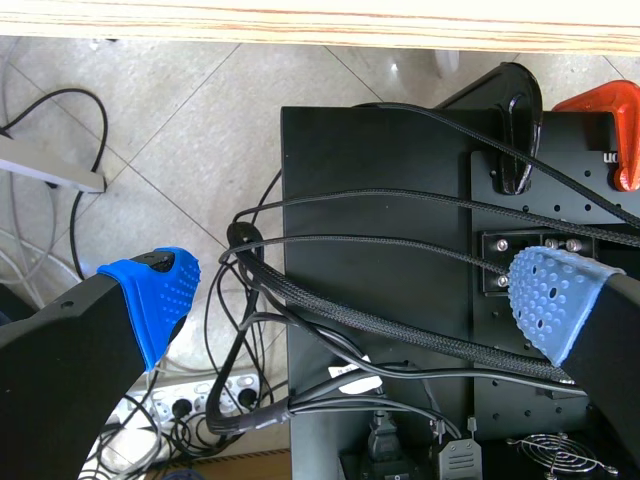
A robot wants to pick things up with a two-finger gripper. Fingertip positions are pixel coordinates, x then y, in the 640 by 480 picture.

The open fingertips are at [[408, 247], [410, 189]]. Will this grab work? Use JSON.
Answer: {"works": false, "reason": "blocked"}

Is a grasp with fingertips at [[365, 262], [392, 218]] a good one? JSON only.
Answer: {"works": false, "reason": "slips"}

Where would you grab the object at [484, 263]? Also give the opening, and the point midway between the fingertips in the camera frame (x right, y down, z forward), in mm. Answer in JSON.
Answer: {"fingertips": [[359, 257], [362, 219]], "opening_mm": 26, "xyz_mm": [26, -7, 266]}

